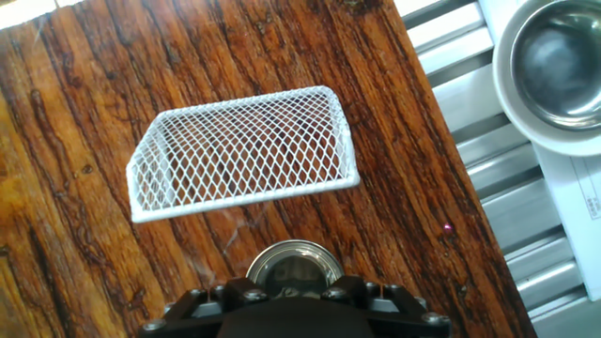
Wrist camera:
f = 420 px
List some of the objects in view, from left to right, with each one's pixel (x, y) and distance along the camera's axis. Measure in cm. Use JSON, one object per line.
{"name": "white wire mesh basket", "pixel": [294, 143], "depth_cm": 28.0}
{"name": "stainless steel bowl", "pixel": [555, 62], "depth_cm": 26.9}

